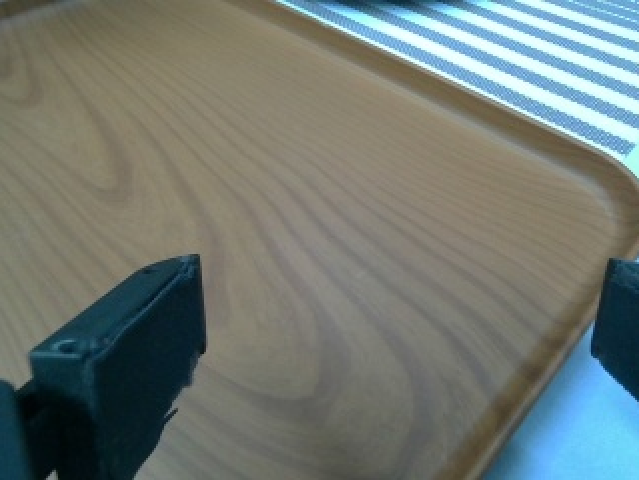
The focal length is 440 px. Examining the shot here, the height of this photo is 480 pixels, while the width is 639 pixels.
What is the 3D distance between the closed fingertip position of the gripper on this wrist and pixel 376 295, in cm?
3.7

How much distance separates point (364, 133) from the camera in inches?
7.89

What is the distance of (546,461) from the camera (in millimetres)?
112

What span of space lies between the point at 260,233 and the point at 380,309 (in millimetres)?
56

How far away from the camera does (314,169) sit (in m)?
0.188

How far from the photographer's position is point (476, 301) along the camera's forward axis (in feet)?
0.462

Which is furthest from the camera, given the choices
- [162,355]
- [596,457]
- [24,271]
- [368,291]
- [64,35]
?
[64,35]

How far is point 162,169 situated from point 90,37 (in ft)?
0.485

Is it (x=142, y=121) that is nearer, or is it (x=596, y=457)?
(x=596, y=457)

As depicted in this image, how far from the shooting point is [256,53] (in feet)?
0.832

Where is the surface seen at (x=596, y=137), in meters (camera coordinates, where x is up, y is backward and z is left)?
(0.048, -0.191, -0.128)

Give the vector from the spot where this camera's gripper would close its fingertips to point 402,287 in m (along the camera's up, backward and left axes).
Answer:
(-0.010, -0.036, -0.011)

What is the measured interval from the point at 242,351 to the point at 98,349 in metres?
0.084

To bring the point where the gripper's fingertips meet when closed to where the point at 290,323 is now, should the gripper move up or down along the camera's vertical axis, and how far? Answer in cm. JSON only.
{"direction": "down", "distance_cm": 2.1}

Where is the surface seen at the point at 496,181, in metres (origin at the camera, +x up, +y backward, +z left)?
(0.024, -0.173, -0.073)

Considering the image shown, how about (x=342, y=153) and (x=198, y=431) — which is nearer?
(x=198, y=431)

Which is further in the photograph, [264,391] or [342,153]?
[342,153]

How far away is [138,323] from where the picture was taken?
6.5 centimetres

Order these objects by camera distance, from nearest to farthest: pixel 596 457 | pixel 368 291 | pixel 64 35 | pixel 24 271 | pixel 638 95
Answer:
pixel 596 457
pixel 368 291
pixel 24 271
pixel 638 95
pixel 64 35

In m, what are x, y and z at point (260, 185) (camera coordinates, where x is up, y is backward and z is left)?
(0.023, -0.185, 0.024)

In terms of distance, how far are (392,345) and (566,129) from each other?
0.463 ft

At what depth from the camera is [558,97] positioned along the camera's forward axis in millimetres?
212

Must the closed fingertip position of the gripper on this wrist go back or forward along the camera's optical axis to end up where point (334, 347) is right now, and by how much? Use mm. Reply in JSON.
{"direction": "forward", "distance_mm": 26}

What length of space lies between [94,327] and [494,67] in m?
0.238

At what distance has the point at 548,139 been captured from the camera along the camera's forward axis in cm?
17.8

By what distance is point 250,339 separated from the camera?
14.2 cm

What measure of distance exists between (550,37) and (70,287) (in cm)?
27.9
